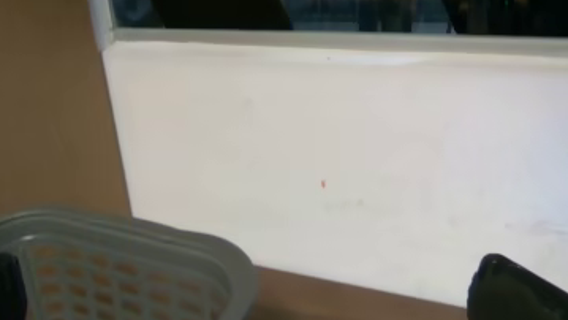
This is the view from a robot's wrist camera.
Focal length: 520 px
How far across, left or right, is the grey basket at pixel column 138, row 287 from the jaws?
left 99 mm
Does the TCP fall short of the grey basket after 200 mm along its heading? Write 1 for yes and 0 for no.
1
In the eye-in-hand camera, how far vertically is the grey basket from the gripper's approach line?
down 304 mm
